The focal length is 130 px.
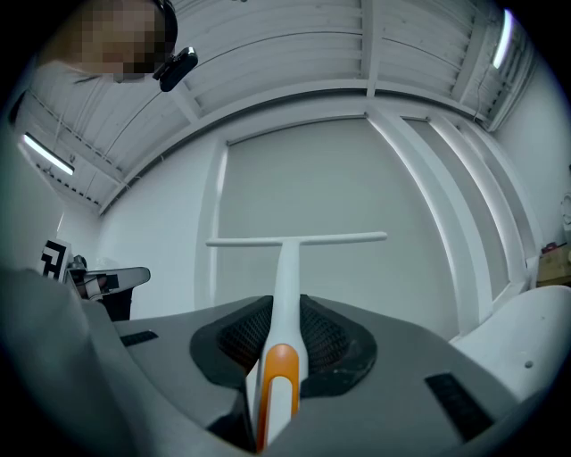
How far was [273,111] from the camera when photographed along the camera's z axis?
3.530ft

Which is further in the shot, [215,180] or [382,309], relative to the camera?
[215,180]

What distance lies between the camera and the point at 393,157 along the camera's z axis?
840 mm

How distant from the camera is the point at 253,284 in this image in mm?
703

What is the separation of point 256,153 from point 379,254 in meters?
1.232

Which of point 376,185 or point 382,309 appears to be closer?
point 382,309

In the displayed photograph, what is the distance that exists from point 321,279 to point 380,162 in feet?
3.146

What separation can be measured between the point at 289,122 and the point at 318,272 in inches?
55.25

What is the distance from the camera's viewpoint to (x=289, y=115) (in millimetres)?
1101

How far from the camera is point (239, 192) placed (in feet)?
3.196

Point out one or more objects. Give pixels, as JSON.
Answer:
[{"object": "orange-ended handle", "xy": [285, 294]}]

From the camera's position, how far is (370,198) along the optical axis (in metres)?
0.755

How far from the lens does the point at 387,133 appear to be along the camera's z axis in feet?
2.914

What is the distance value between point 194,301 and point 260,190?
0.807 metres

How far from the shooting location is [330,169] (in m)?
0.892

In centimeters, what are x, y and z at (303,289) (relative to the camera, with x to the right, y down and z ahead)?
(8.8, 30.7, 64.5)

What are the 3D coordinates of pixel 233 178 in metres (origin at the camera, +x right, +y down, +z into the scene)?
(-0.446, -0.428, 1.050)

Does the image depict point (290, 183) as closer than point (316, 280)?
No
